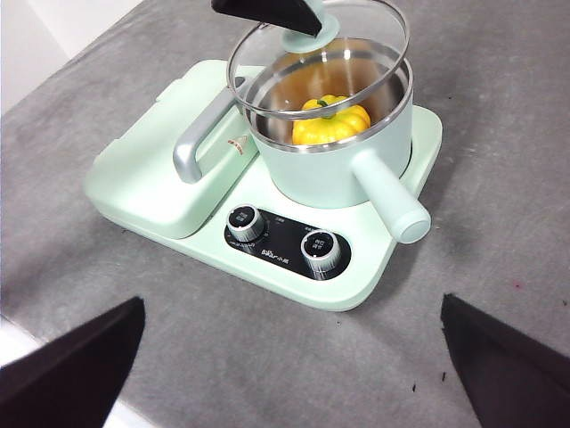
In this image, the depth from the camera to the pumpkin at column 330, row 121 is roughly 39.3 centimeters.
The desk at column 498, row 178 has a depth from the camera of 43.3 centimeters.
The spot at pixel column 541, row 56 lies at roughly 53.1 centimeters from the camera.
